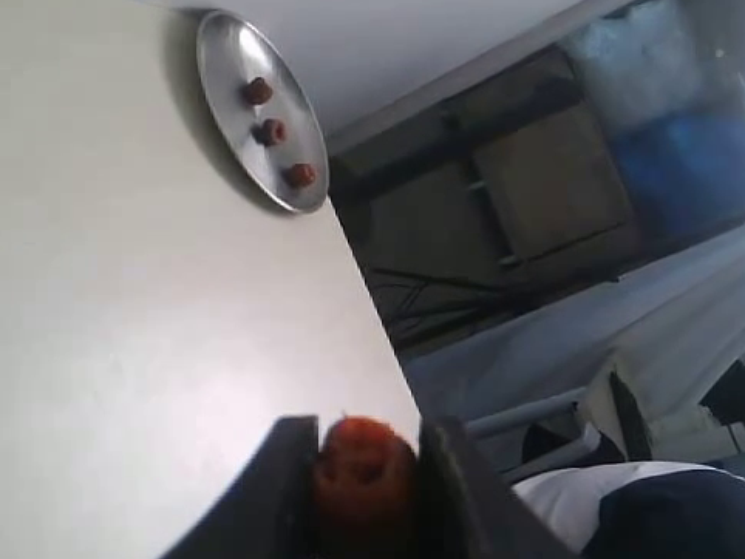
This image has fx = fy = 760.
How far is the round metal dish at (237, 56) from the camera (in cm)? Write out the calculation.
True size ~ 20.7 cm
Edge pixels: (204, 16), (319, 206)
Size in the image = sqrt((319 - 204)**2 + (206 - 16)**2) = 222 px
Depth = focal length * true size / size in the image = 760 * 20.7 / 222 = 70.9 cm
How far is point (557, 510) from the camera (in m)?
1.13
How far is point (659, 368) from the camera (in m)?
2.15
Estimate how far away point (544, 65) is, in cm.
367.3
